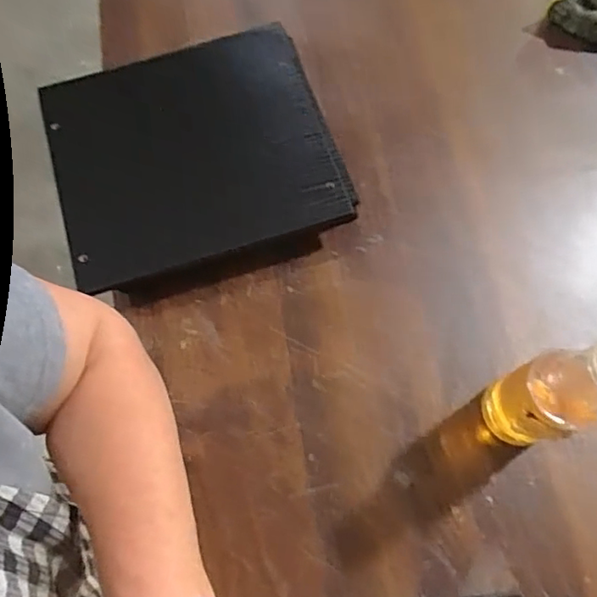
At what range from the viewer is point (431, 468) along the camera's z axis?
0.50 meters

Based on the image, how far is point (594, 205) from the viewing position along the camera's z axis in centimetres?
60.1

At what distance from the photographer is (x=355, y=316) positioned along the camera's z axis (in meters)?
0.55

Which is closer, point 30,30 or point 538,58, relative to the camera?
point 538,58

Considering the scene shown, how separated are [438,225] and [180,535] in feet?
1.33

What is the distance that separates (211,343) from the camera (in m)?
0.54

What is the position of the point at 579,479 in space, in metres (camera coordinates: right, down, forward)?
(0.250, 0.161, 0.490)

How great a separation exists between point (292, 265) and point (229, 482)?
0.718 ft

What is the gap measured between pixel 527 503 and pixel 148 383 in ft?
1.14

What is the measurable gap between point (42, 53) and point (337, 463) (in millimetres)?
1720

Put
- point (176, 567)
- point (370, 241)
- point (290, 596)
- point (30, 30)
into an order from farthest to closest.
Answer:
point (30, 30)
point (370, 241)
point (290, 596)
point (176, 567)

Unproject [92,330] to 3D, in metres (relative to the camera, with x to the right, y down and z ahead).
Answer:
(-0.136, 0.021, 0.363)

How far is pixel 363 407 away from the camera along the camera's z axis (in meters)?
0.52

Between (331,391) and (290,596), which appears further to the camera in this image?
(331,391)

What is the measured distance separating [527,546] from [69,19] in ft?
5.85

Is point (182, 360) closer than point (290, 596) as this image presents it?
No

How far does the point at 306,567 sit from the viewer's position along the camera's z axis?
474mm

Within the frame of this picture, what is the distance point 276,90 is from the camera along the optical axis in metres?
0.59

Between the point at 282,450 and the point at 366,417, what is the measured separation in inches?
3.30

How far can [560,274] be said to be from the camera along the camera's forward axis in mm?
574

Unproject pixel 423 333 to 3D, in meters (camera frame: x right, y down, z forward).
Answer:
(0.124, 0.035, 0.546)

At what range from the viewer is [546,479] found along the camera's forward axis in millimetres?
491

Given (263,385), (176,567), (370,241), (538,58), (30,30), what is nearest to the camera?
(176,567)
